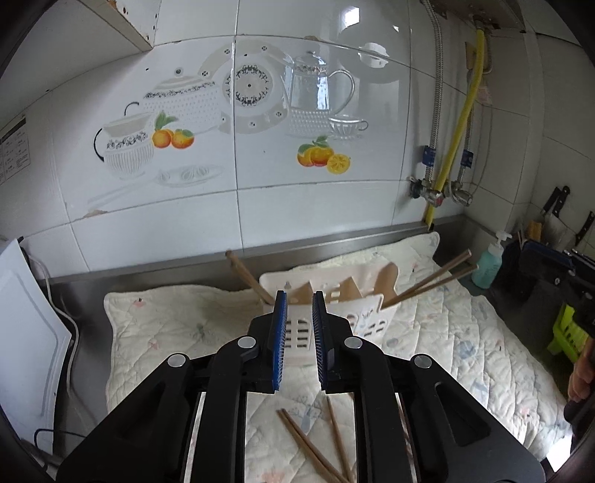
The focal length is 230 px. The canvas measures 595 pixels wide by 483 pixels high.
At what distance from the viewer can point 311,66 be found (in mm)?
282

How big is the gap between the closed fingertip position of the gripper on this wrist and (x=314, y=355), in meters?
0.227

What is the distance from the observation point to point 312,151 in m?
0.358

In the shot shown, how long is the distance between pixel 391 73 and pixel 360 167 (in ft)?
0.673

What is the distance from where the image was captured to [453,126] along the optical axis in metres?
0.420

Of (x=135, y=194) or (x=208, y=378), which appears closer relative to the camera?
(x=208, y=378)

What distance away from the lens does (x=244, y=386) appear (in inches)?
2.48

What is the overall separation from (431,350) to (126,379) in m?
0.529

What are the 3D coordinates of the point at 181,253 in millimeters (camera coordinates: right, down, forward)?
(-209, 24, 366)

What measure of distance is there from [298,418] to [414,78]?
623 mm

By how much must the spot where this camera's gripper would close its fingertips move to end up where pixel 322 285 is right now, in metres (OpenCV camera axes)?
(0.032, 0.030, 0.189)

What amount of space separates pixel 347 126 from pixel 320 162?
81mm

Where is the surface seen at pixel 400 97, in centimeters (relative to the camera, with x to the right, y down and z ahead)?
(19.4, -27.7, 34.9)

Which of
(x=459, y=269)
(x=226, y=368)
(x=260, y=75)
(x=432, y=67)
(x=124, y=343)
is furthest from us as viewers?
(x=459, y=269)

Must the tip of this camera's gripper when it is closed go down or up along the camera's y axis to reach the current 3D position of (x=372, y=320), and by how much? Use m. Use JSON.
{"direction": "down", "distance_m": 0.077}

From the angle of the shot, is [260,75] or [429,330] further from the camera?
[429,330]

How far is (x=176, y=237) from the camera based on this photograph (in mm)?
349

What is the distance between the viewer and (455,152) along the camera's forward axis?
0.404 m

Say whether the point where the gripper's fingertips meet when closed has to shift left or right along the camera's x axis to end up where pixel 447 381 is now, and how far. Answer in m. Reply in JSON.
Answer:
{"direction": "right", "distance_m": 0.046}

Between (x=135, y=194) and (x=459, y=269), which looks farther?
(x=459, y=269)

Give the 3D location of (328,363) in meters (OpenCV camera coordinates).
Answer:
(0.010, 0.042, 0.069)

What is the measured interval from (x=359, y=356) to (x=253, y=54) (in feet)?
1.206

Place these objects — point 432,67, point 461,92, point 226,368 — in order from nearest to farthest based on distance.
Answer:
point 226,368
point 432,67
point 461,92

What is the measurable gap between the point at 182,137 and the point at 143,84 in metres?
0.112

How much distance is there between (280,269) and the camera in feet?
1.380

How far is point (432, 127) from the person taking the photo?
0.365m

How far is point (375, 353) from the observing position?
70mm
